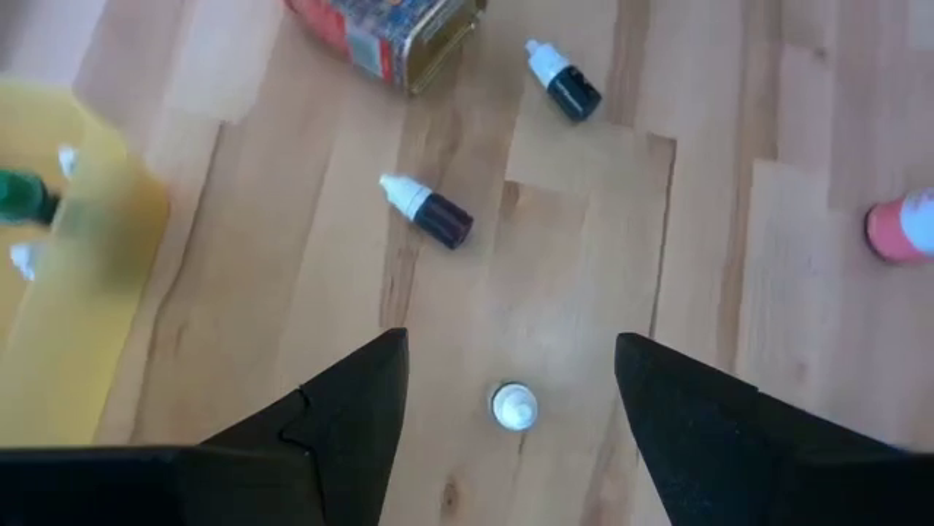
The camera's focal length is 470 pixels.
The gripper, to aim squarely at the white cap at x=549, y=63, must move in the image up.
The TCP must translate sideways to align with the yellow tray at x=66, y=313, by 16 cm left.
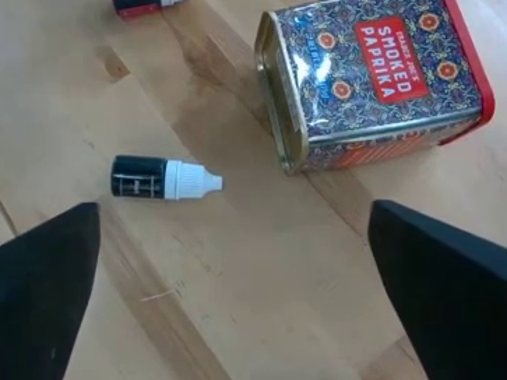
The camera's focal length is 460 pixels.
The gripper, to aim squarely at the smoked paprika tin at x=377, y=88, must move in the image up.
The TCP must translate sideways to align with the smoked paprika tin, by 6 cm right.
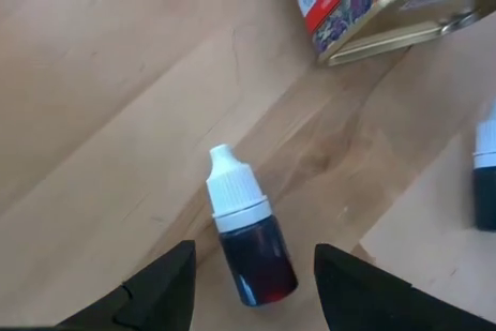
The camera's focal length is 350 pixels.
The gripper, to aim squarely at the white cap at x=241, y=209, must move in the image up.
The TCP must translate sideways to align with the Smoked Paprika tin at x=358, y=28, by 3 cm right.
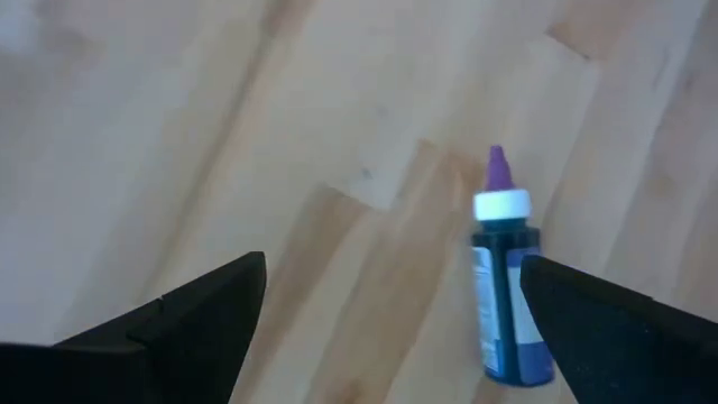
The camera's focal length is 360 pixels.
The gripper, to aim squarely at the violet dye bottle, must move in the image down.
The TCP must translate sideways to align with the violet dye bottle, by 6 cm right.
